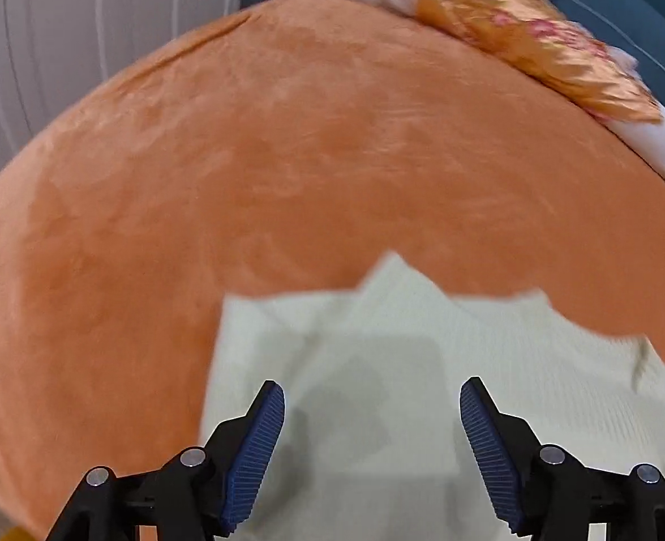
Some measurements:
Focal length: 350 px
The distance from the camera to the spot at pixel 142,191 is 237 mm.
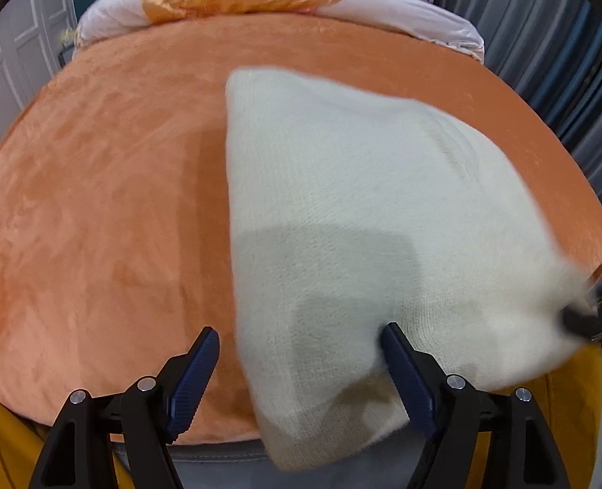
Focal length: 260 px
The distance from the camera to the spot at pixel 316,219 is 116 mm.
